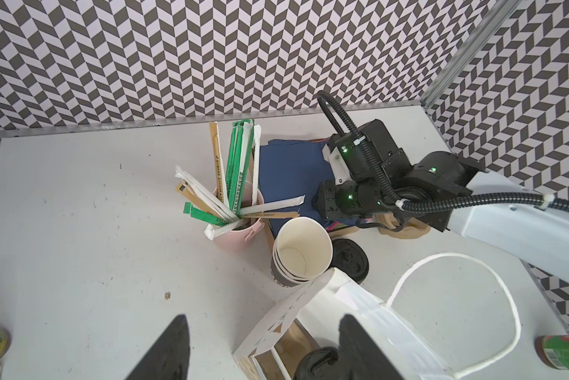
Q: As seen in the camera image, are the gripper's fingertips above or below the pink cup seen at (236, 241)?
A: Below.
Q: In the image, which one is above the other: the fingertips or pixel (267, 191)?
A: Pixel (267, 191).
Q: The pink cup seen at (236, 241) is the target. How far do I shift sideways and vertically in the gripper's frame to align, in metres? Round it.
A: 0.03 metres left, 0.24 metres down.
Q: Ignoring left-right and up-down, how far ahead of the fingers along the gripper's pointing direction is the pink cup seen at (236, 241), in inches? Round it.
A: Around 13 inches.
